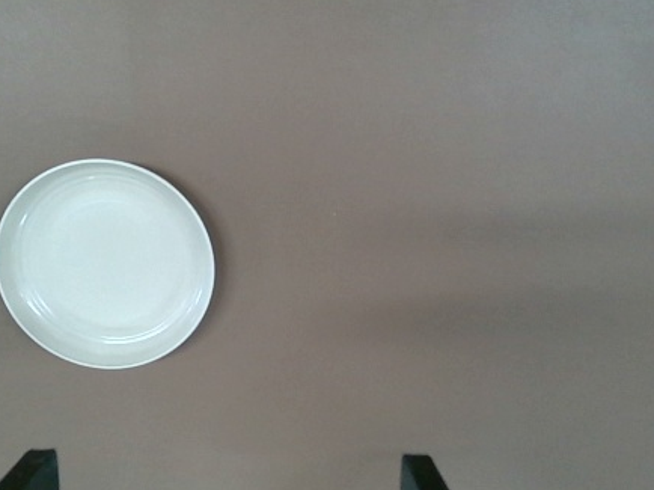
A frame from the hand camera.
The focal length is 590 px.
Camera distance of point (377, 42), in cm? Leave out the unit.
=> 51.8
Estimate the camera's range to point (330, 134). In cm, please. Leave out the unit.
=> 53.2
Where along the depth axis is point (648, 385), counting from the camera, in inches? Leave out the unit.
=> 24.9
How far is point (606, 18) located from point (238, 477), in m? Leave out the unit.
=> 0.564
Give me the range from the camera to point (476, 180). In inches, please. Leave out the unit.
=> 22.0
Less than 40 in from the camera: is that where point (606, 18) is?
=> Yep
